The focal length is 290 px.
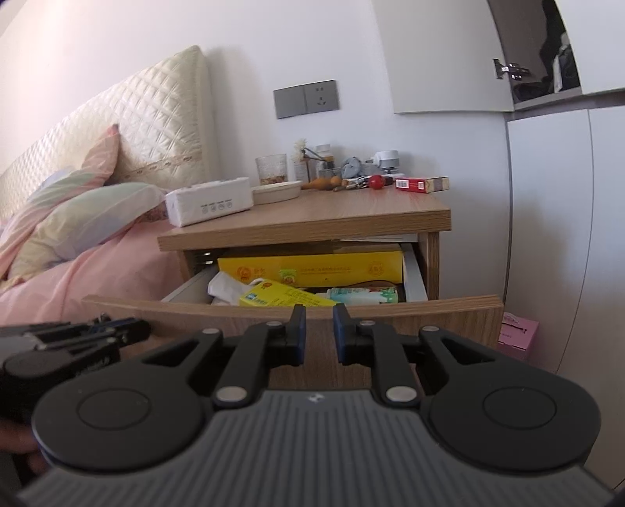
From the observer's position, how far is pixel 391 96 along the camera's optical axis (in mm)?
662

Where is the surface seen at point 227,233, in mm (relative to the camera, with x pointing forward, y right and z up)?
(357, -114, 10)

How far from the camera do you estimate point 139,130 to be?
26.34 inches

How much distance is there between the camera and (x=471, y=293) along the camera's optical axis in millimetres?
793

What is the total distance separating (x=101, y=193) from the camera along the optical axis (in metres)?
0.463

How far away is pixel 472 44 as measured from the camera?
1.839ft

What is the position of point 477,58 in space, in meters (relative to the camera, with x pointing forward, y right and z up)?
(0.572, 0.427, 0.489)

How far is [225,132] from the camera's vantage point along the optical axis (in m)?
0.775

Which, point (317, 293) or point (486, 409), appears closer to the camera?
point (486, 409)

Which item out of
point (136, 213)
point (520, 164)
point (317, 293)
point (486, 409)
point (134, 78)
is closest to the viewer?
point (486, 409)

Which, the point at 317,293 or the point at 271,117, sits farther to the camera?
the point at 271,117

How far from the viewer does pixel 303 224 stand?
331 mm

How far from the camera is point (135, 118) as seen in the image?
0.664 m

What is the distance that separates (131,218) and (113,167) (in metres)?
0.319

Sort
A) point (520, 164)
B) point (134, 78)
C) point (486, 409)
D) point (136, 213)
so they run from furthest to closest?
point (134, 78) → point (520, 164) → point (136, 213) → point (486, 409)

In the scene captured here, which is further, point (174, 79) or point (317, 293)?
point (174, 79)

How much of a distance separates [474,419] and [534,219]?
2.397 feet

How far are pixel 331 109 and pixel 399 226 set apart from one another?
1.719 feet

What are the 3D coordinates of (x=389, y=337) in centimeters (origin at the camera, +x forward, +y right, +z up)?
(8.7, 2.3, -3.1)

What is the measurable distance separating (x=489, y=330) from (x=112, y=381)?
0.572ft

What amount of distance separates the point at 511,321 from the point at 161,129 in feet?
3.351

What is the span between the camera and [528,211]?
597 mm

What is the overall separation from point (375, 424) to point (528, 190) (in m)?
0.761
